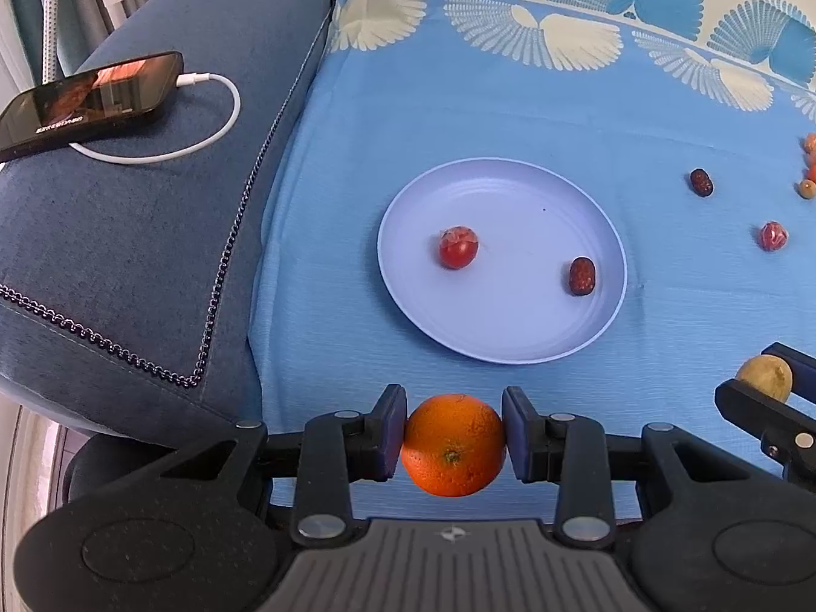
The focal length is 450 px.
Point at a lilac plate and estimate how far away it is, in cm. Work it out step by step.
Position in the image: (508, 307)
Edge pixels: (378, 261), (625, 261)
Apparent size = 625 - 378 = 247 px
Physical size: about 20.3 cm
Distance = focal length * physical size / apparent size = 450 * 20.3 / 247 = 37.0 cm
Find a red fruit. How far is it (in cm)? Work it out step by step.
Position in the image: (457, 244)
Edge pixels: (458, 226), (458, 268)
Apparent size = 268 - 226 = 42 px
Physical size: about 3.3 cm
Distance = focal length * physical size / apparent size = 450 * 3.3 / 42 = 35.4 cm
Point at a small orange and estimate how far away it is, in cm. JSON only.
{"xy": [454, 449], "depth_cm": 13.2}
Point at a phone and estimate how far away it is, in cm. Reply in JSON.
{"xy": [112, 99], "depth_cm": 20.9}
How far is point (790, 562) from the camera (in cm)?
4.1
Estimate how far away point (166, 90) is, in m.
0.222
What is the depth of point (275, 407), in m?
0.281
